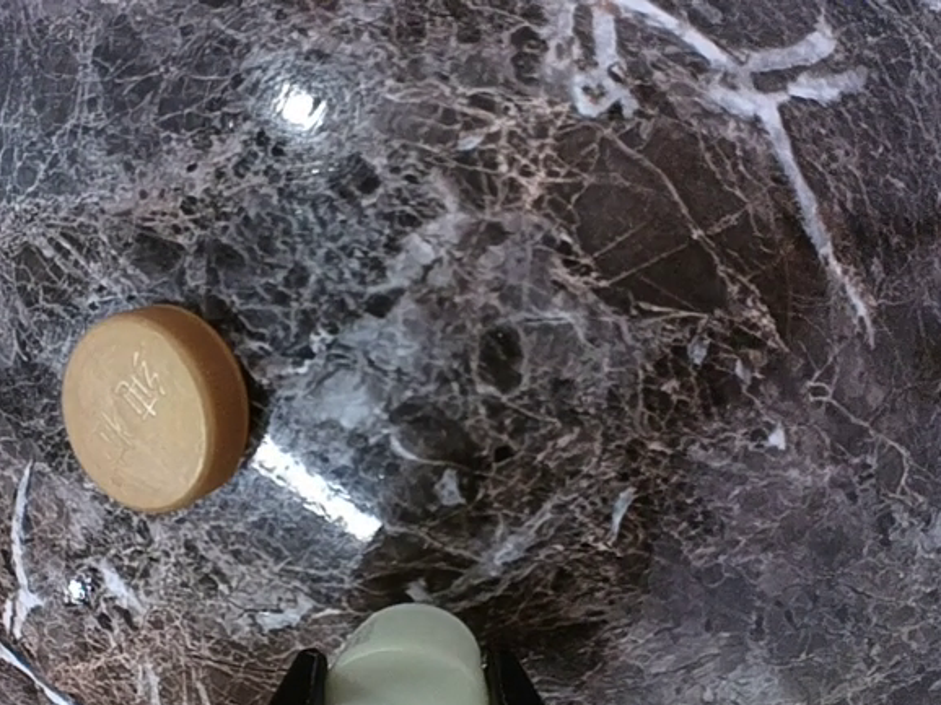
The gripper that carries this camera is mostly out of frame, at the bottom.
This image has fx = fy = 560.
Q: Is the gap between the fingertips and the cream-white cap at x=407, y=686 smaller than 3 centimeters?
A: yes
